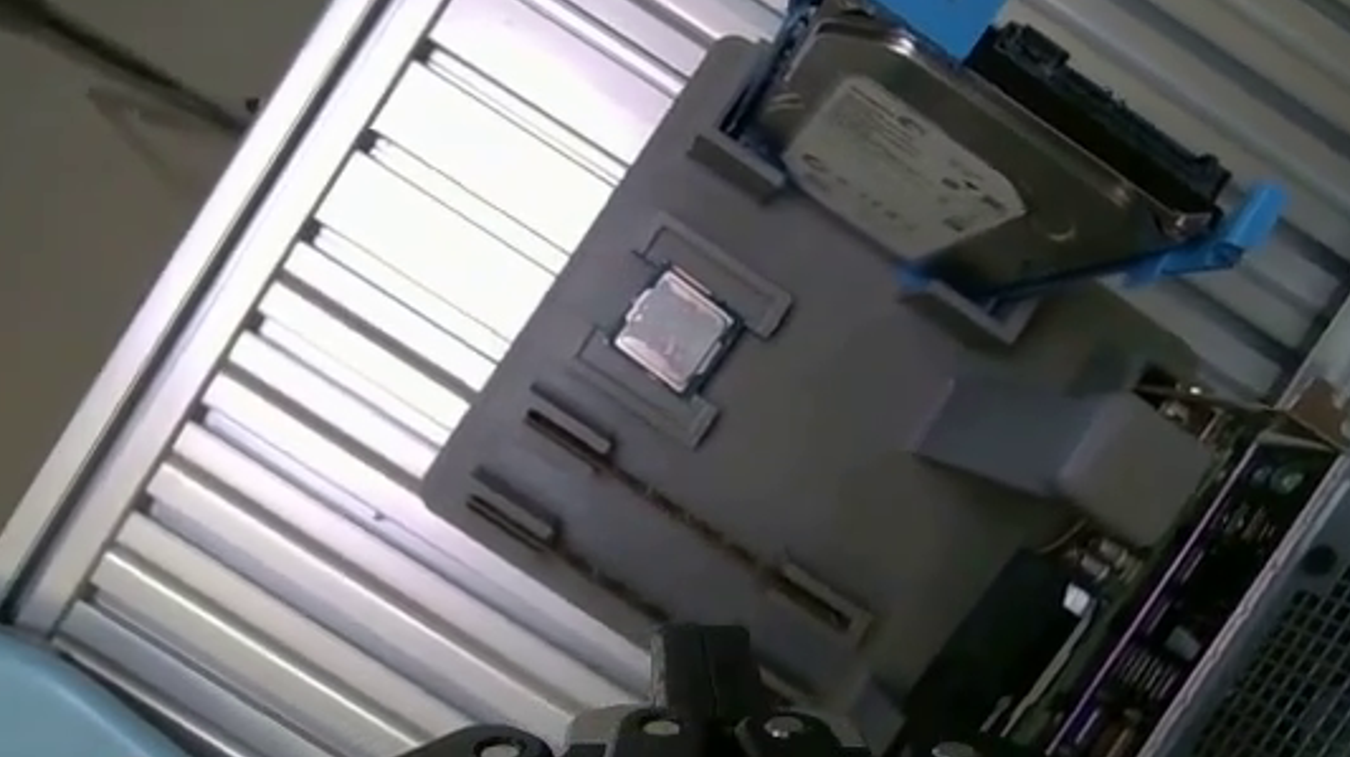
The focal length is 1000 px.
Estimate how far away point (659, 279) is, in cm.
35.4
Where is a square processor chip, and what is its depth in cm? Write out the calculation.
Pixel: (675, 332)
Opposite edges: (637, 301), (715, 361)
Size in pixels = sqrt((715 - 637)**2 + (361 - 301)**2) = 98 px
Real size ~ 3.5 cm
Depth = focal length * real size / size in pixels = 1000 * 3.5 / 98 = 35.7 cm
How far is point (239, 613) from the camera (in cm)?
37.5
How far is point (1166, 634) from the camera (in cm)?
35.0
